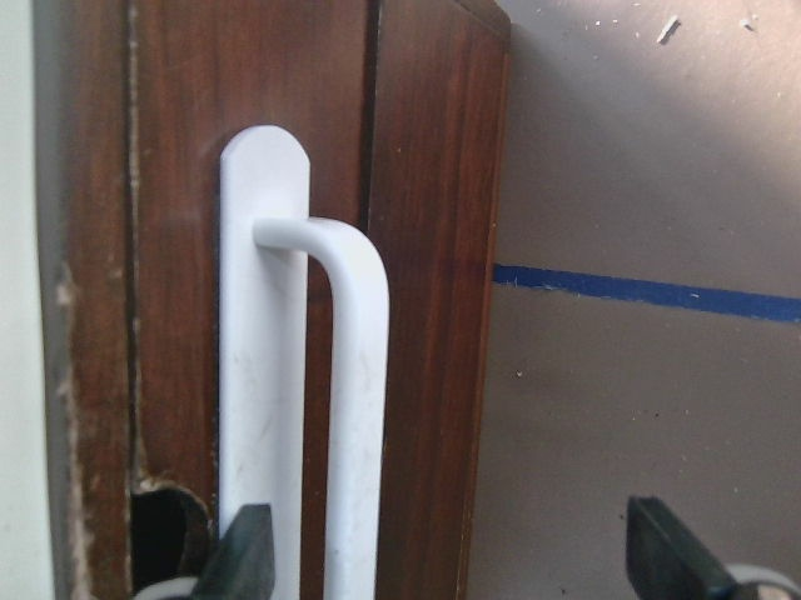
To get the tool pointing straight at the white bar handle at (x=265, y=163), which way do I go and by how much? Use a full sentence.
Aiming the tool tip at the white bar handle at (x=265, y=163) without moving forward requires 0.044 m left and 0.093 m up.
